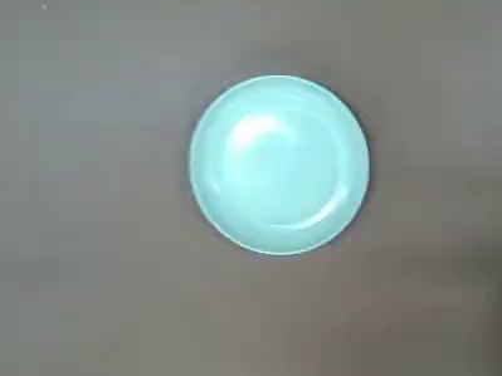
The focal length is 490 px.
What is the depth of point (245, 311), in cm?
61.2
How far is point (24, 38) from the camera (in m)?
0.541
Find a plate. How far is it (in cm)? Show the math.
Pixel: (279, 162)
Endpoints: (214, 100), (343, 229)
Apparent span = sqrt((343 - 214)**2 + (229 - 100)**2) = 182 px
Actual span ~ 20.3 cm
Depth = focal length * actual span / apparent span = 490 * 20.3 / 182 = 54.7 cm
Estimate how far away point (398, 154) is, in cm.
56.7
